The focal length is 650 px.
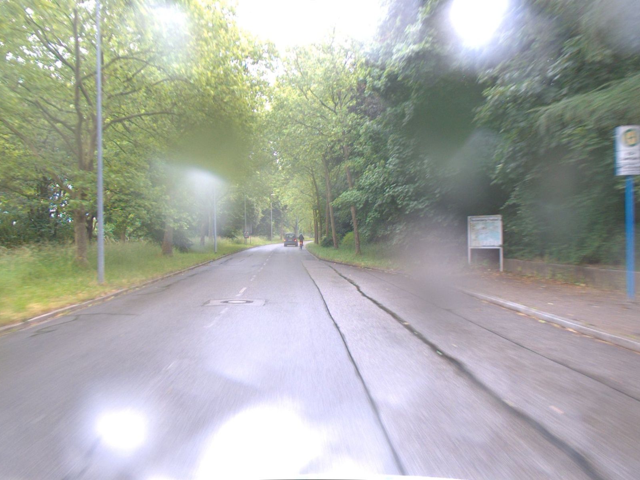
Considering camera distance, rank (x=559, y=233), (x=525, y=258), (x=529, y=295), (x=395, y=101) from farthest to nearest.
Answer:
1. (x=395, y=101)
2. (x=525, y=258)
3. (x=559, y=233)
4. (x=529, y=295)

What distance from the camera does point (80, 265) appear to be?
2407 cm

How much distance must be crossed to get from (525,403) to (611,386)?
3.61ft

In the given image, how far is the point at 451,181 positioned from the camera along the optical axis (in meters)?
23.6

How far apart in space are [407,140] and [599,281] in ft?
40.5

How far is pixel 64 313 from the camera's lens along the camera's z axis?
44.8 feet

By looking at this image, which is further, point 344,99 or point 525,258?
point 344,99

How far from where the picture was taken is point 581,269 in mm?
16993

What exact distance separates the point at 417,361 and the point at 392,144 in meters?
18.8

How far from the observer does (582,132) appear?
1473 cm

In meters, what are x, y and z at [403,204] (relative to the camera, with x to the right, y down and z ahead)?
(3.25, -1.34, 25.22)

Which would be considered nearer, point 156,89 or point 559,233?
point 559,233

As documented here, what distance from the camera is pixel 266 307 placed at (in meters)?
14.3

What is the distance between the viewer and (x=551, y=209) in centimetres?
1818

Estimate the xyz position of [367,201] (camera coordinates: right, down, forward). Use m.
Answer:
(2.43, -1.88, 33.50)

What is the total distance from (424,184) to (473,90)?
5206mm

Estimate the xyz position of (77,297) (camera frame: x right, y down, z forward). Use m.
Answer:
(-5.84, 1.30, 15.44)

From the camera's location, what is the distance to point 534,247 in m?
21.3

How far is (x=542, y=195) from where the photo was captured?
680 inches

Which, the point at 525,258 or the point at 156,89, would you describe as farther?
the point at 156,89

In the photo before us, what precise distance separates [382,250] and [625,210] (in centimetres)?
2271

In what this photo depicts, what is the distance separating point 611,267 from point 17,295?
46.1ft

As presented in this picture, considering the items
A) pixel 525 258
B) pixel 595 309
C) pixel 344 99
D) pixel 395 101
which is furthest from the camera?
pixel 344 99
